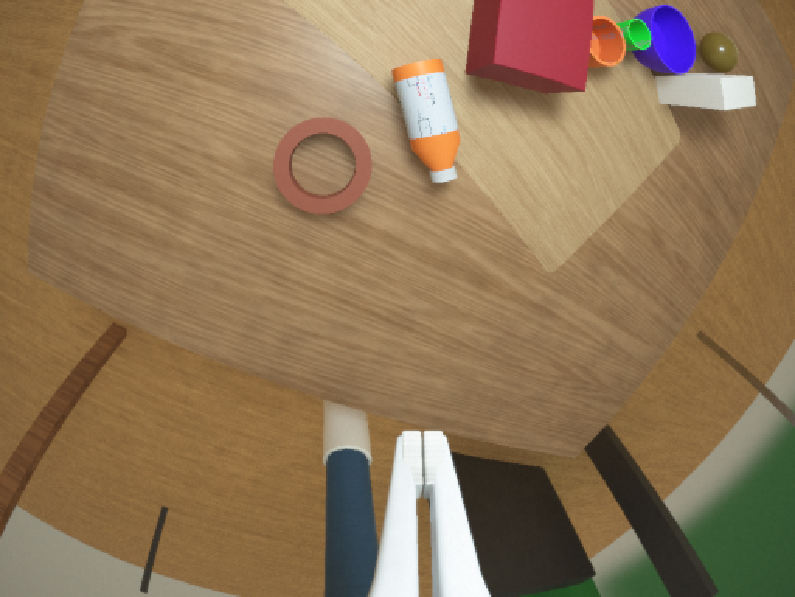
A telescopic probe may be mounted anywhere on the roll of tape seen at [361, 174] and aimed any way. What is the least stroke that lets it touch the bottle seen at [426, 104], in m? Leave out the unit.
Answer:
0.046
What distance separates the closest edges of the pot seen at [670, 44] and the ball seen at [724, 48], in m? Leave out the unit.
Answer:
0.069
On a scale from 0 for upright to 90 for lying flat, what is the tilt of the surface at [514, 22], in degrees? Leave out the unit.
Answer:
90
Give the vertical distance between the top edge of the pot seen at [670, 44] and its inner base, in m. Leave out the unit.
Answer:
0.054
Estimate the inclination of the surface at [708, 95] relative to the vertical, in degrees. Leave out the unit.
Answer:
0
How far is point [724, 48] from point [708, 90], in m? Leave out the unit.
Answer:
0.152
